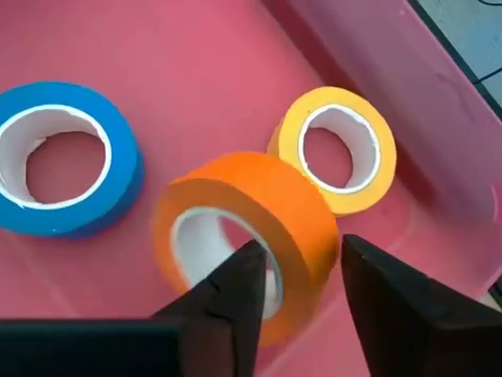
**Operator here: in the gripper camera, should I jog up or down to aim at the orange tape roll at <248, 216>?**
Up

**What is the Euclidean distance from the gripper fingertips to the yellow roll at <337, 147>?**
91 millimetres

**What's the vertical misalignment between the gripper heading and the blue roll at <47, 156>, seen in the wrist cam?**
Up: 18 millimetres

